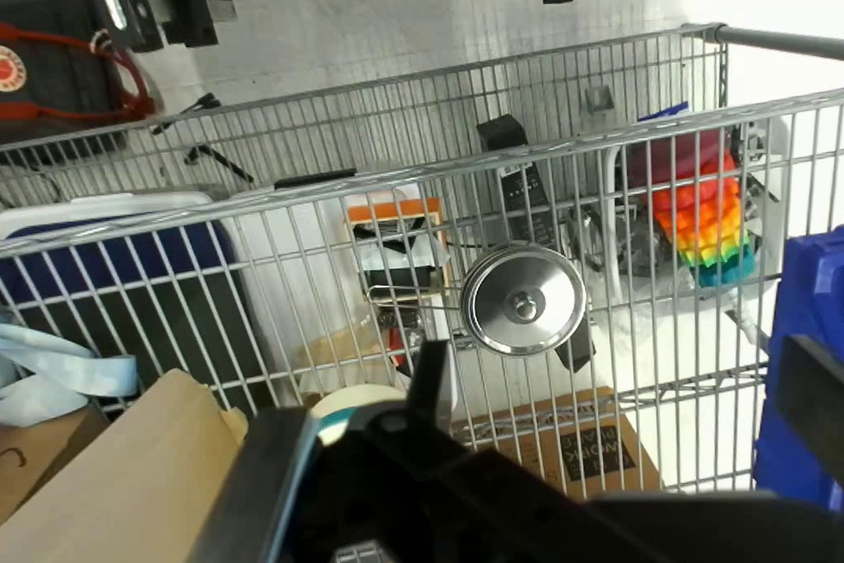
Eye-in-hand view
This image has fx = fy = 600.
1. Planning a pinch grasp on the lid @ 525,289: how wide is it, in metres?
approximately 0.105 metres
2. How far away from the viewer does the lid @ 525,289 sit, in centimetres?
approximately 48.7 centimetres
